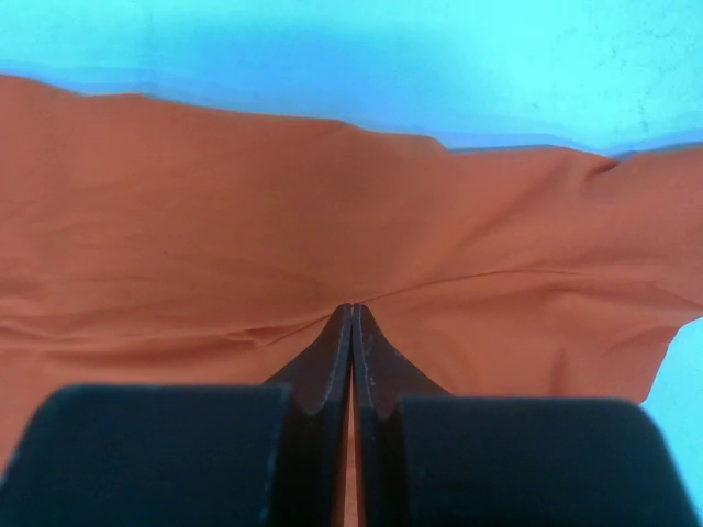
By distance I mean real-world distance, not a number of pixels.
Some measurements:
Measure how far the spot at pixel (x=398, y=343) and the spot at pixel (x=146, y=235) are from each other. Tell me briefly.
Best guess: 12.8 centimeters.
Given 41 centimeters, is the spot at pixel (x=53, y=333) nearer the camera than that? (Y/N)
Y
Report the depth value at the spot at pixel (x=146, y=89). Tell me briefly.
It's roughly 18.6 centimeters from the lens.
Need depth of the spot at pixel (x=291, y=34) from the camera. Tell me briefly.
I'd estimate 18.4 centimeters.
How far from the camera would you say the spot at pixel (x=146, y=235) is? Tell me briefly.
Roughly 19.6 centimeters from the viewpoint.
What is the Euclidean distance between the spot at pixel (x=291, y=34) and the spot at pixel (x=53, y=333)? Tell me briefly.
My estimate is 17.9 centimeters.
